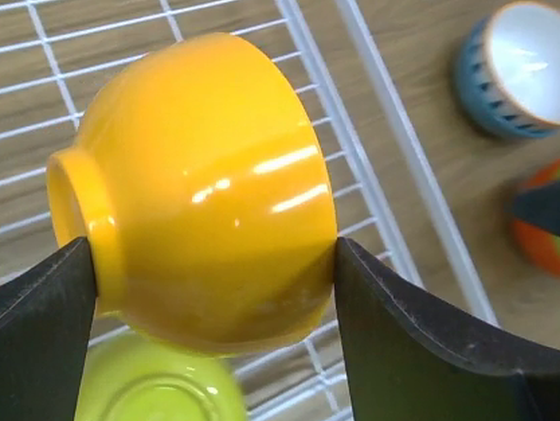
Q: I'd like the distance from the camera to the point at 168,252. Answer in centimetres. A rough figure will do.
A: 13
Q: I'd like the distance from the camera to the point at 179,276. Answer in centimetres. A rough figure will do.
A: 13
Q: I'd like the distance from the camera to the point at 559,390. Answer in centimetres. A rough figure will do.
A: 5
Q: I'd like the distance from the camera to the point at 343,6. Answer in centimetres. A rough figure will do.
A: 33
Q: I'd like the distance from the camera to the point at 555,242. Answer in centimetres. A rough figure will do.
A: 42
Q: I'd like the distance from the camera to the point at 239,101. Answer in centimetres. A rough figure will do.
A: 14
